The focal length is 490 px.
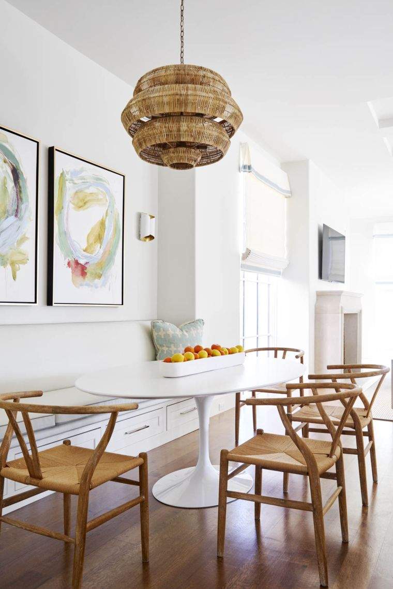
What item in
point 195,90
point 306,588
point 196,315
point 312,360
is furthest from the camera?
point 312,360

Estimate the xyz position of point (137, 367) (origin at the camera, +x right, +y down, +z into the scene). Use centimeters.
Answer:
(-35, 43, 285)

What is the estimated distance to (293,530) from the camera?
227 centimetres

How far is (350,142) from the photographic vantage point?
568 cm

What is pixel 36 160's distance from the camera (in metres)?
3.15

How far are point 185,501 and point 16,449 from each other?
3.00 feet

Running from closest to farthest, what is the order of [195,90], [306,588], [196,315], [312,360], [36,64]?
[306,588], [195,90], [36,64], [196,315], [312,360]

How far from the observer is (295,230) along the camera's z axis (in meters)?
6.58

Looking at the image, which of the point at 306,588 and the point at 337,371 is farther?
the point at 337,371

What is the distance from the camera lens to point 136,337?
398cm

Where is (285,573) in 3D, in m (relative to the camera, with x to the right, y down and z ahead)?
(0.35, 1.09, 1.90)

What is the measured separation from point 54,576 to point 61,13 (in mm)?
3152

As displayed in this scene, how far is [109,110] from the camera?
3.92 meters

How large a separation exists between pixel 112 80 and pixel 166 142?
1995 millimetres

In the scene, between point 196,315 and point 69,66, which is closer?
point 69,66

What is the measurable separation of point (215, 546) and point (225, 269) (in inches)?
122

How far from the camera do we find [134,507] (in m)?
2.54

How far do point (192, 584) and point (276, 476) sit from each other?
125cm

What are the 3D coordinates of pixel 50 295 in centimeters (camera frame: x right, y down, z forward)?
(-98, 0, 327)

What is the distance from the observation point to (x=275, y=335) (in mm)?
6520

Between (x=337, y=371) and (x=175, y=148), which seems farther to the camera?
(x=337, y=371)

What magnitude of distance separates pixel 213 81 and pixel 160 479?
2.19m

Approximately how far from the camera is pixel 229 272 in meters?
4.98
